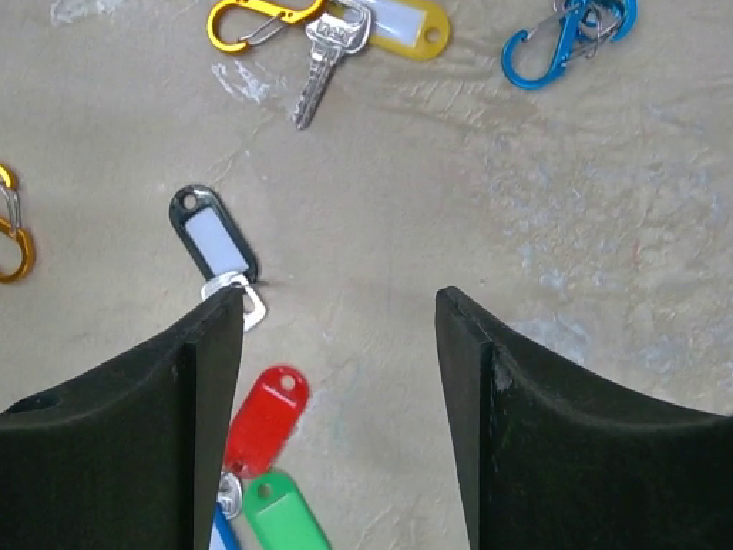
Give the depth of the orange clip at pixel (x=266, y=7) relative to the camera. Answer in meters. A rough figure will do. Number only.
0.22

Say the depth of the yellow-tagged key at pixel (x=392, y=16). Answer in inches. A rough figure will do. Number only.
9

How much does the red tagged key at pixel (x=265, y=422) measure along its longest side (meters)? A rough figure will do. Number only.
0.05

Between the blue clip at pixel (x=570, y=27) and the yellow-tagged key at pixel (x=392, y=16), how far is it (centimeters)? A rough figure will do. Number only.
7

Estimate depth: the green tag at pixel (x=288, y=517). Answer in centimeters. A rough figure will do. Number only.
22

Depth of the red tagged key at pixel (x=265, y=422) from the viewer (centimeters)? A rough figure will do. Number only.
22

